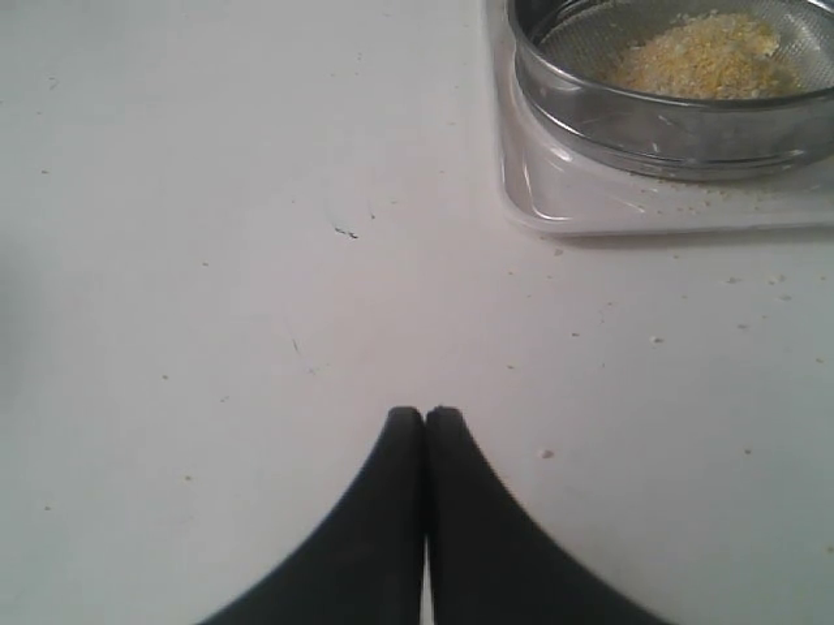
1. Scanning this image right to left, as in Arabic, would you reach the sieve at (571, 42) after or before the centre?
before
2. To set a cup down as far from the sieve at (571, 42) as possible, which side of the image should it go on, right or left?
left
